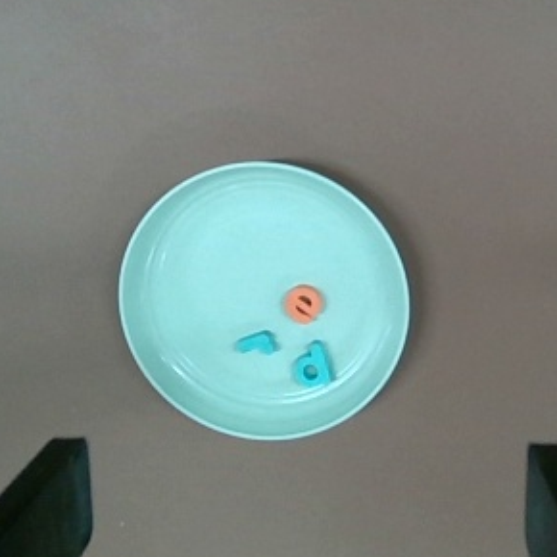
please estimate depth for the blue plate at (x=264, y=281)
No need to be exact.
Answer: Around 21 inches
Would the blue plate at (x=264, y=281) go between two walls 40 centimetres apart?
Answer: Yep
